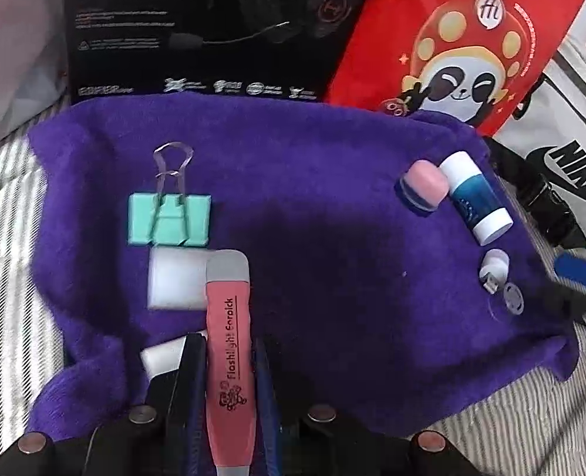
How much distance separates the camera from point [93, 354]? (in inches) 4.6 in
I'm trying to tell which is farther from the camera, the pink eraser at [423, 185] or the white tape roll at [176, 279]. the pink eraser
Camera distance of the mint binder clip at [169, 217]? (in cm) 17.7 cm
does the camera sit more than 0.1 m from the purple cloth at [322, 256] yep
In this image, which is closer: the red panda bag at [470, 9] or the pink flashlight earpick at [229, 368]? the pink flashlight earpick
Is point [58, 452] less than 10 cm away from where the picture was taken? yep
